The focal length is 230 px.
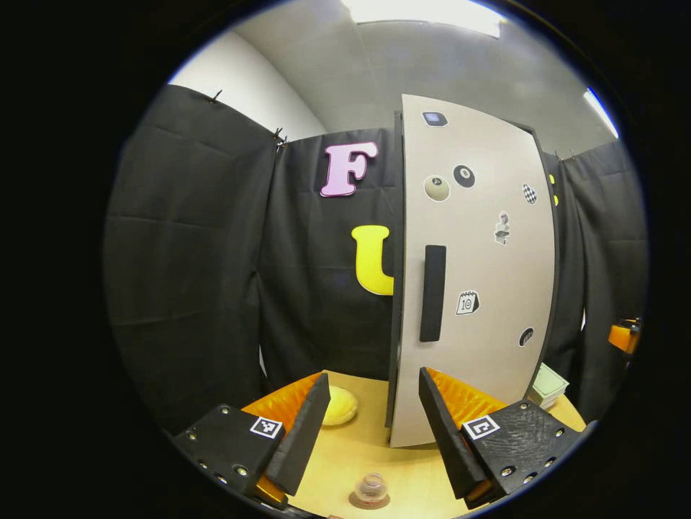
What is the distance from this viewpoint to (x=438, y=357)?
1.364 ft

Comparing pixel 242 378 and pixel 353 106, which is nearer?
pixel 242 378

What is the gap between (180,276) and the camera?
2.511ft

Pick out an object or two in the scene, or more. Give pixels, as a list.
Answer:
- cabinet door (489, 287)
- brown coaster (355, 502)
- black handle (432, 293)

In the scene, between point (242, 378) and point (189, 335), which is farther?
point (242, 378)

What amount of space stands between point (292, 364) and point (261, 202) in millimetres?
974

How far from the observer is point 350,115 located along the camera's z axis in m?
1.710

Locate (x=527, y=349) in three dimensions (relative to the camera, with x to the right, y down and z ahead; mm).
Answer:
(441, 257, 388)

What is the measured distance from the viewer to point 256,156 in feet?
3.621

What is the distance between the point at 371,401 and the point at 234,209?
3.779 ft

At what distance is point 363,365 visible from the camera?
0.955 m

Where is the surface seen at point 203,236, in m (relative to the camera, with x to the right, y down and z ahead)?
(-0.641, -0.116, 0.876)

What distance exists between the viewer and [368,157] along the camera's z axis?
98.5 centimetres

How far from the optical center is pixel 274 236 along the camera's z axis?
1.111 metres

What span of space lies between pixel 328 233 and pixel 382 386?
2.662ft

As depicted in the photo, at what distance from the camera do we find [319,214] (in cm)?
104.4

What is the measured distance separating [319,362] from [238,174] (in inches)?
45.40

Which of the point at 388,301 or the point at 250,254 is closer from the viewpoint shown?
the point at 388,301
